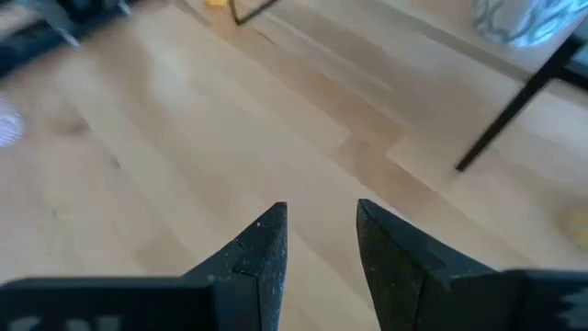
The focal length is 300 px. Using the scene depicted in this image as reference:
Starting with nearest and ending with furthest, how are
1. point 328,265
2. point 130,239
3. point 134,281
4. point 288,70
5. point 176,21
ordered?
1. point 134,281
2. point 328,265
3. point 130,239
4. point 288,70
5. point 176,21

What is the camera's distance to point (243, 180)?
1.175 feet

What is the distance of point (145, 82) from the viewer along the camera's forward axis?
0.451 meters

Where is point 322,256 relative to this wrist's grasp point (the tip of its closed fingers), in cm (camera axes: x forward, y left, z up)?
(20.0, -2.0, -7.5)

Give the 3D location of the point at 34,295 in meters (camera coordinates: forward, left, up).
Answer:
(0.036, 0.031, -0.015)

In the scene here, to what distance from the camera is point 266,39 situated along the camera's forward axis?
47.2cm

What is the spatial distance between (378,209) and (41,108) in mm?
542

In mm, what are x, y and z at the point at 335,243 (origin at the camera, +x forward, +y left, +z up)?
(314, -44, -81)

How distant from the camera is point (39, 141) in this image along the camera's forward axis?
414mm

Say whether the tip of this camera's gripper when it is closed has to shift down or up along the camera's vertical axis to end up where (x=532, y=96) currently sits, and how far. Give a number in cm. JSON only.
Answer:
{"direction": "up", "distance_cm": 7.1}

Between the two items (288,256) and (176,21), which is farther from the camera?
(176,21)

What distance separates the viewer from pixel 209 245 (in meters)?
0.324

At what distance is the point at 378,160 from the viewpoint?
0.356 m

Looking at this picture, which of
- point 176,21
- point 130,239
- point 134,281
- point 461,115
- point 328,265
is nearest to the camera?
point 134,281

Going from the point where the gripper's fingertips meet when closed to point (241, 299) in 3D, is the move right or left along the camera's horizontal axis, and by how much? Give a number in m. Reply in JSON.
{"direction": "left", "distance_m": 0.019}

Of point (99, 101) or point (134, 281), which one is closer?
point (134, 281)

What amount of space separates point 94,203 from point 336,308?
12.07 inches

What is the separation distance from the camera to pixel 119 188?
367 mm

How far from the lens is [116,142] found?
1.317ft

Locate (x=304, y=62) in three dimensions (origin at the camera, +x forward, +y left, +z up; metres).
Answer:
(0.442, -0.016, 0.154)

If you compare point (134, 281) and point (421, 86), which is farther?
point (421, 86)

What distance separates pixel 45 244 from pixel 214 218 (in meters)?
0.199

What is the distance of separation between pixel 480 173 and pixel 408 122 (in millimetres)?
101

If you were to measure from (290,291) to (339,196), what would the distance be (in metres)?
0.113

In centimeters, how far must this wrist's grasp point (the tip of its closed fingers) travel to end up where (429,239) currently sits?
4.2

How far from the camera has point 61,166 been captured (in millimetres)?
390

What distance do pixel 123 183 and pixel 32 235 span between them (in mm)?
114
